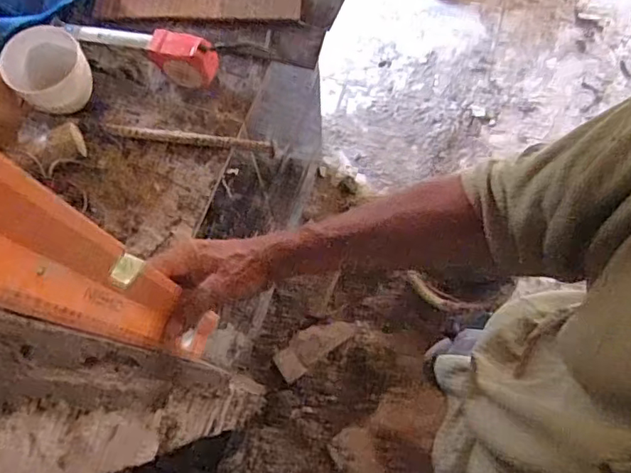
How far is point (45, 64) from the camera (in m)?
0.65
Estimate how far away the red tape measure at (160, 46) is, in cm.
69.8
